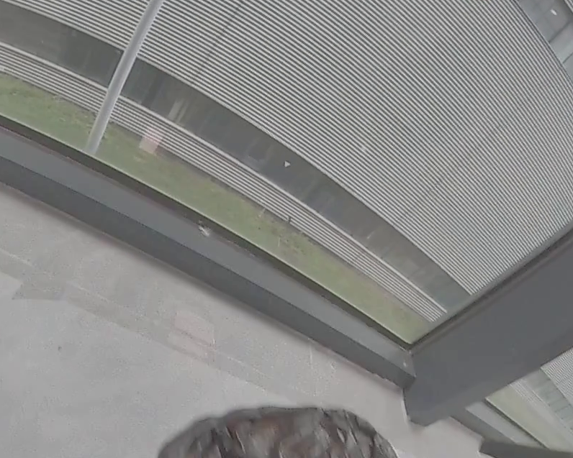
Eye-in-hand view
From where the picture was taken, the surface at column 341, row 20 is about forty-seven centimetres away.
The distance from the surface at column 453, row 257 to the surface at column 341, row 20 is forty-one centimetres.
Taking depth into account, the surface at column 368, row 67 and the surface at column 507, row 135 are twenty-three centimetres apart.
Out of the surface at column 368, row 67 and the surface at column 453, row 257, closest to the camera is the surface at column 368, row 67.
Relative to the camera, the surface at column 8, row 165 sits at a depth of forty-three centimetres.
